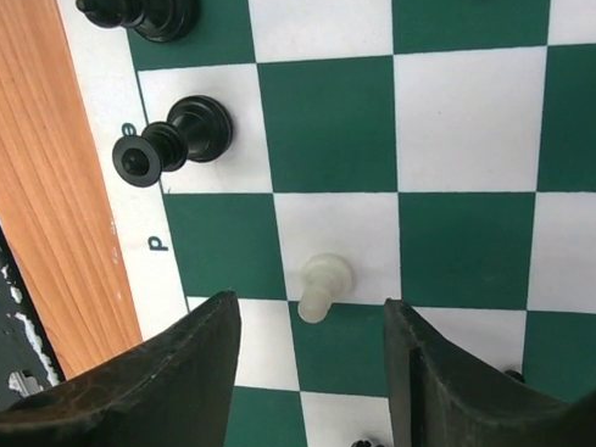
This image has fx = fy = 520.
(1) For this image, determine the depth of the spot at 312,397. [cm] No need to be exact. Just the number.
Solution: 18
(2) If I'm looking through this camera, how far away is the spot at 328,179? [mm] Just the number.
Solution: 151
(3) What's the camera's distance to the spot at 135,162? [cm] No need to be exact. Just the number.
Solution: 12
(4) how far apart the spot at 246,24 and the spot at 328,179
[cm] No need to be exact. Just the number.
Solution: 5
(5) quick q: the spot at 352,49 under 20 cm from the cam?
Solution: Yes.
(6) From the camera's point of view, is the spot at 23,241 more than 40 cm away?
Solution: No.
